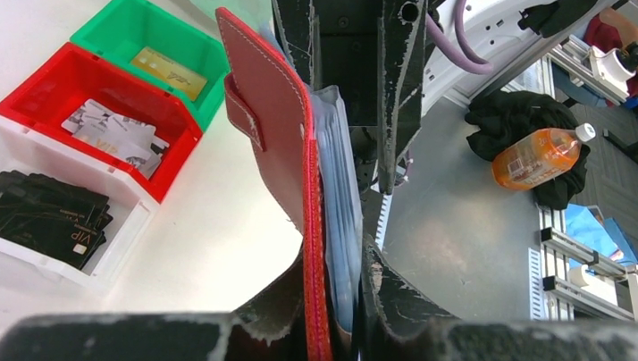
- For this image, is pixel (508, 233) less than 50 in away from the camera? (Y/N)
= Y
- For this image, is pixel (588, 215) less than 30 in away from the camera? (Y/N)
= N
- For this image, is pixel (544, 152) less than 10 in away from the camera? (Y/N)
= N
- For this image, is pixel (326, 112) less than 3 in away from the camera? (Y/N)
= N
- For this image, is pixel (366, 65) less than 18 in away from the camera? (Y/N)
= Y
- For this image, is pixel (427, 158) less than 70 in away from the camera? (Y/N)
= Y
